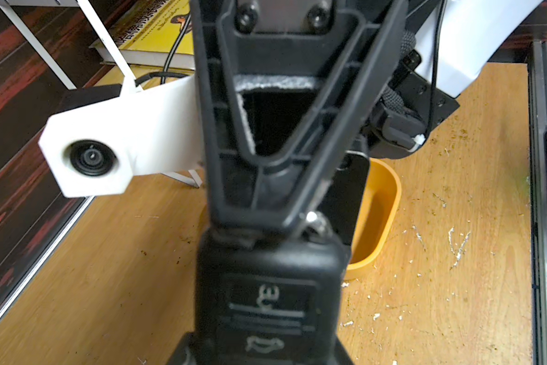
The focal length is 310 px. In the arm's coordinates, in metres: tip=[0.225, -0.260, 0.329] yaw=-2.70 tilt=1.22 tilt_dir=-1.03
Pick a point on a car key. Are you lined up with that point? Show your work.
Car key: at (265, 329)
Where the gripper would land, going straight down: (252, 343)
Gap right in the image ≈ 0.009 m
Gap up in the image ≈ -0.004 m
Image right, in the arm's axes = (cos(yaw), sin(yaw)) = (cos(-2.70), sin(-2.70)) = (-0.904, -0.427)
Image up, in the arm's axes = (-sin(yaw), cos(yaw)) = (0.427, -0.904)
Move = gap right × image right + gap up × image up = 0.009 × (-0.904, -0.427) + (-0.004) × (0.427, -0.904) = (-0.010, 0.000) m
Target = tip + move = (0.225, -0.260) + (-0.010, 0.000) = (0.215, -0.260) m
Distance to move = √((-0.010)² + 0.000²) = 0.010 m
Lined up (within 0.02 m)? 0.010 < 0.02, so yes
